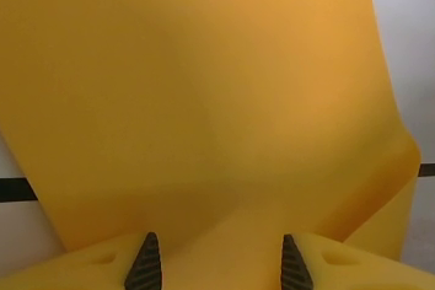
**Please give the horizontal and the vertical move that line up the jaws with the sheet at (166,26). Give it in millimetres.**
10 mm to the left, then 39 mm up

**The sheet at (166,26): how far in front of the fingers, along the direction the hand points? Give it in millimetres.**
around 20 mm

